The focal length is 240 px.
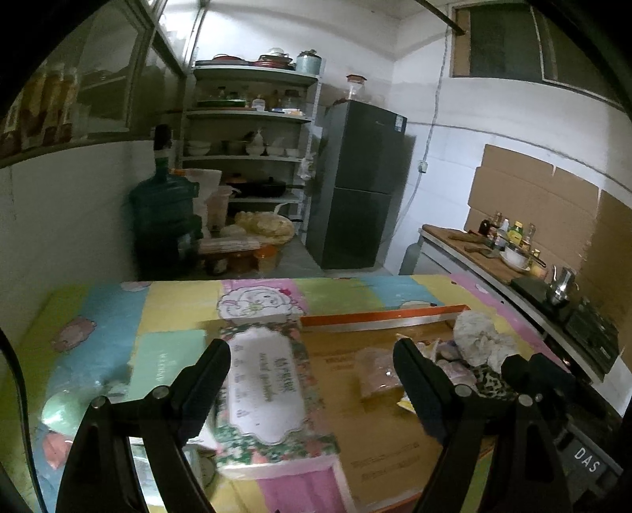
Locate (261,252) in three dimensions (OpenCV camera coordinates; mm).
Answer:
(-214, -91, 966)

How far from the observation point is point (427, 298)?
435 millimetres

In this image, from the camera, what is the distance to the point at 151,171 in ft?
2.91

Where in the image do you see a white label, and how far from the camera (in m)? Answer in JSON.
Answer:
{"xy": [269, 390], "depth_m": 0.166}

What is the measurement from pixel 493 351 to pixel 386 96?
2723 millimetres

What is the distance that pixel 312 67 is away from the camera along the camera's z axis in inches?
54.16

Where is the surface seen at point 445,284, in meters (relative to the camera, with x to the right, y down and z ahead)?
(0.306, 0.021, 0.506)

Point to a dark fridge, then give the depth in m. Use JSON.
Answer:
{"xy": [363, 186], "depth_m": 1.879}

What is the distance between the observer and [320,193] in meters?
2.03

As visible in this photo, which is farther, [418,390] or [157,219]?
[157,219]

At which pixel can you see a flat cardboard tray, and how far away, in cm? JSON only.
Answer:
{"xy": [395, 446], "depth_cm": 18.0}

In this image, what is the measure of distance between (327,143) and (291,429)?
210.9 cm

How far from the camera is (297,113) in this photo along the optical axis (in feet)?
5.33

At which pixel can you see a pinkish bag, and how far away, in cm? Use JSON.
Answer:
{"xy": [375, 375], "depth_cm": 21.4}

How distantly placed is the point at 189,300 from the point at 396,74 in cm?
283.8

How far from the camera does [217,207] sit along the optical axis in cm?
124.1

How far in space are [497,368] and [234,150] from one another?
1992mm

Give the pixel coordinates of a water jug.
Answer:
(161,212)

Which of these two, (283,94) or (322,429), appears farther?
(283,94)

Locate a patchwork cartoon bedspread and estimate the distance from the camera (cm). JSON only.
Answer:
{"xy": [177, 300], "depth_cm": 32.4}

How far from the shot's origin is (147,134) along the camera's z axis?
3.106 feet

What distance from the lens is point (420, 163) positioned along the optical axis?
1.79m

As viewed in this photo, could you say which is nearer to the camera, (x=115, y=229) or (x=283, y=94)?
(x=115, y=229)
